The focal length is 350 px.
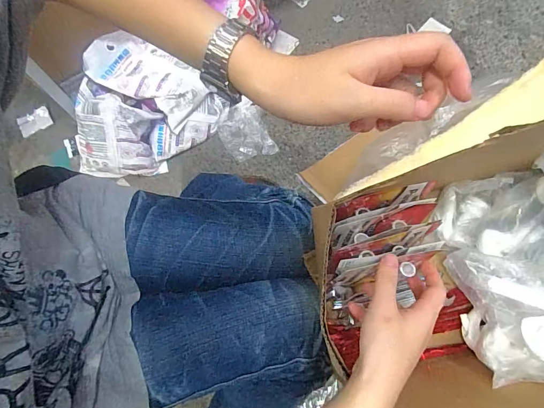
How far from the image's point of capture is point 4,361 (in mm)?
273

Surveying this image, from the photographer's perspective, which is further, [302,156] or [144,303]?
[302,156]

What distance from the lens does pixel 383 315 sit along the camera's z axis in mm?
288

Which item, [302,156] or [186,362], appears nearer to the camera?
[186,362]

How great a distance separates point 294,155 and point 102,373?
0.687 m

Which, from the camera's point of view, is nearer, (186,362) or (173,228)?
(186,362)

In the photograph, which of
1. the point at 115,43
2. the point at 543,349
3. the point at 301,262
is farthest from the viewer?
the point at 115,43

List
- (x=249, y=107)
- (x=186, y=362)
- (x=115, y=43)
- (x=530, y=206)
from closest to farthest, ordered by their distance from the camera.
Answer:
(x=530, y=206), (x=186, y=362), (x=115, y=43), (x=249, y=107)

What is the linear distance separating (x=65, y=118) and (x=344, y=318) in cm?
103.3

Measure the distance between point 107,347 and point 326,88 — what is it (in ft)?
1.280

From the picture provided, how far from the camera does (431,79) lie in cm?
23.2

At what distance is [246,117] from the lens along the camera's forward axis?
98.6 cm

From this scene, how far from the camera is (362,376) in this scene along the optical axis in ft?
0.883

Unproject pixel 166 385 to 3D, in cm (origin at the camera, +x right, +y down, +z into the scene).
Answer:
(-12.6, 21.8, 42.0)

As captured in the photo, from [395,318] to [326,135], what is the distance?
738 mm

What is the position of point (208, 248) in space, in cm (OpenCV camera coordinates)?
(-8.4, 5.8, 46.2)

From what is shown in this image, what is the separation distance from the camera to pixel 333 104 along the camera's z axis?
0.708 feet

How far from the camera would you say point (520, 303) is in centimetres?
32.3

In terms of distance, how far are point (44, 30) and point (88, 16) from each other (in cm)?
13.6

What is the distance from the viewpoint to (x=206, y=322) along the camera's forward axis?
436 mm

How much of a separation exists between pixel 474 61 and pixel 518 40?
16.1 cm

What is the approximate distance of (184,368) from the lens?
0.420 m

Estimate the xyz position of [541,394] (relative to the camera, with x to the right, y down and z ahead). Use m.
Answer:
(0.244, 0.173, 0.317)
